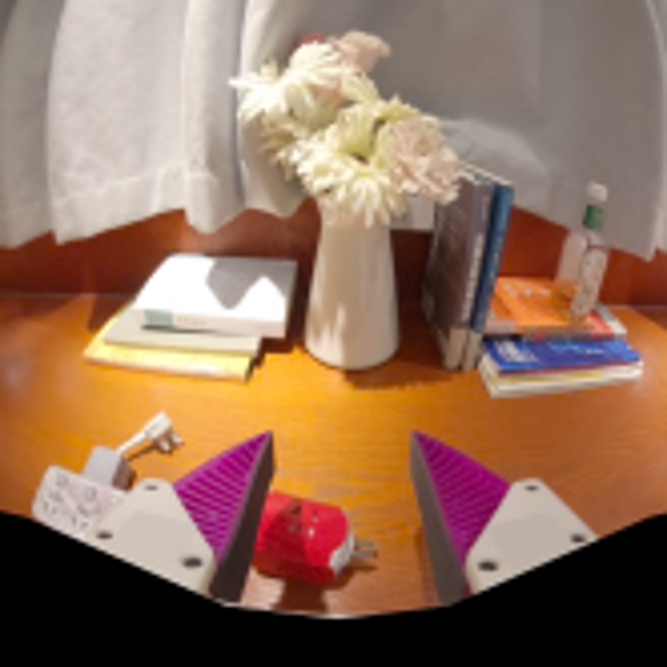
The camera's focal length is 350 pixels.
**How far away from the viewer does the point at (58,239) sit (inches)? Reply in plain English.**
Seen from the camera, the point at (58,239) lies at a depth of 14.9 inches.

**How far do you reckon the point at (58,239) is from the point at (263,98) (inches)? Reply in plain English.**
The real-world distance between the point at (58,239) and the point at (263,98) is approximately 14.5 inches.

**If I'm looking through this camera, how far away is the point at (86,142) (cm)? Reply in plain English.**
The range from the camera to the point at (86,142) is 33.3 centimeters.

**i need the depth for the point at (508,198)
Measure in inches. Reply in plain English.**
The estimated depth of the point at (508,198) from the camera is 12.2 inches.

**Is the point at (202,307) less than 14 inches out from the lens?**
Nope

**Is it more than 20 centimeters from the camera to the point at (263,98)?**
Yep

